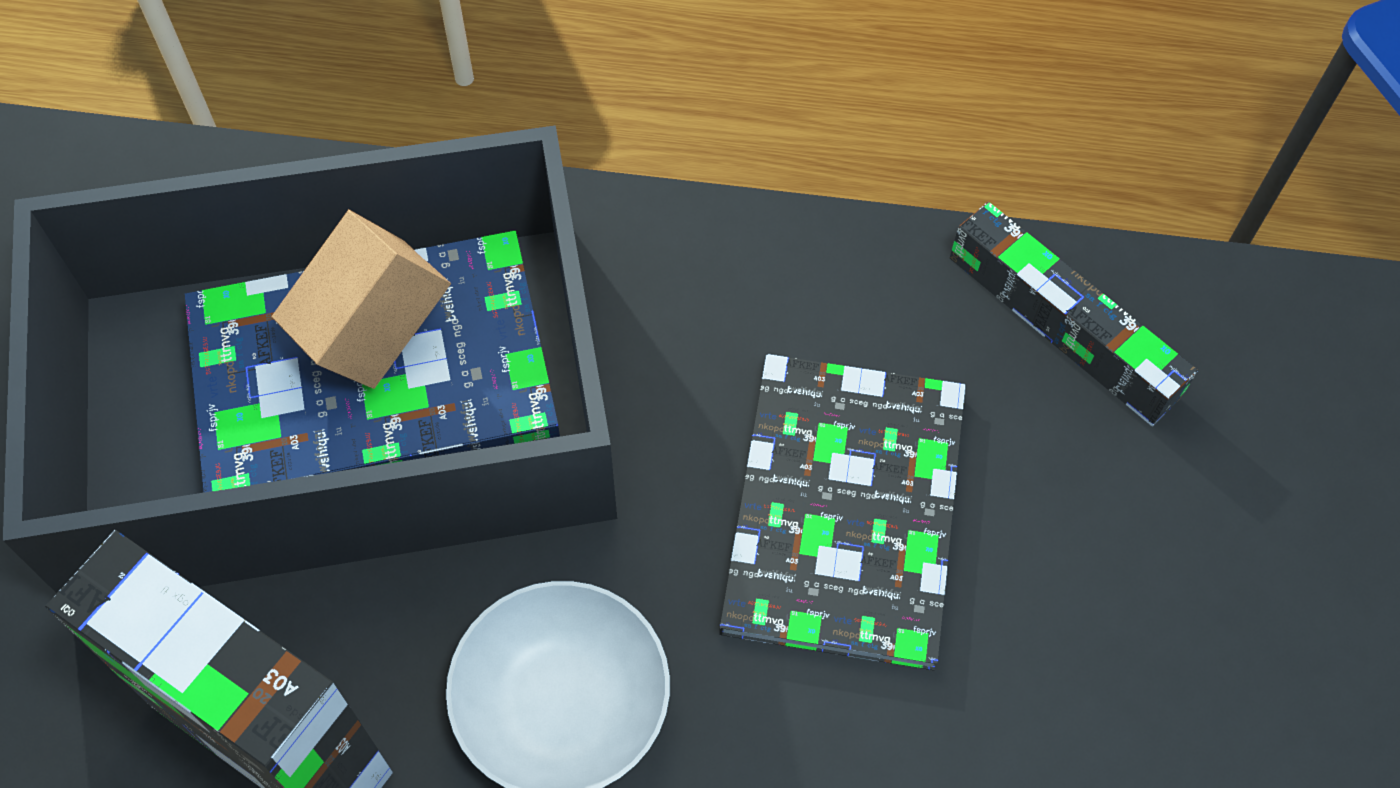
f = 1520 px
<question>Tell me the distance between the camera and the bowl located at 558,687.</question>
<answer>Approx. 1022 millimeters</answer>
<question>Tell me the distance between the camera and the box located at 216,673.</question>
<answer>Approx. 827 millimeters</answer>
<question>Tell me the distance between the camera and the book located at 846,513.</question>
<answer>Approx. 1072 millimeters</answer>
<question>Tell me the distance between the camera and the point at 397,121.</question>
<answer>Approx. 2272 millimeters</answer>
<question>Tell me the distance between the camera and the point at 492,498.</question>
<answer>Approx. 1017 millimeters</answer>
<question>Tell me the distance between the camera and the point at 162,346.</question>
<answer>Approx. 1143 millimeters</answer>
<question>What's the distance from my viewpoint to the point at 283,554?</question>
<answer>Approx. 1035 millimeters</answer>
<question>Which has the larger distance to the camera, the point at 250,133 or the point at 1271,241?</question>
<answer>The point at 1271,241</answer>
